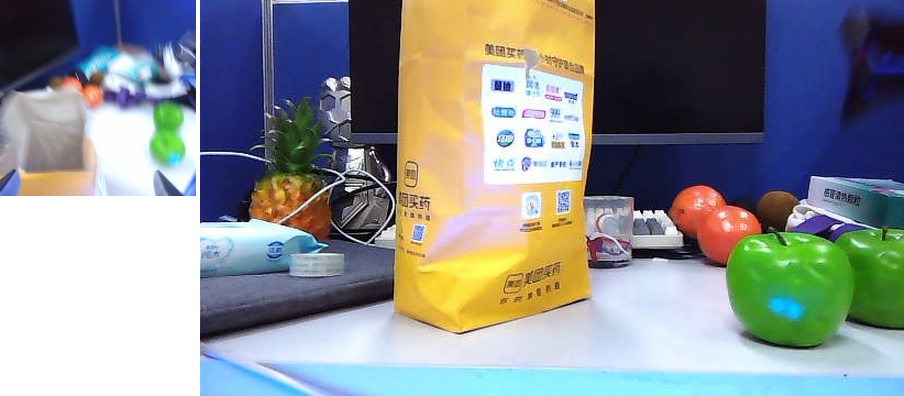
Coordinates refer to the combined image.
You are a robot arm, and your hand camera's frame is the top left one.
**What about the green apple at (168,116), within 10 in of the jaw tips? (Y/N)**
N

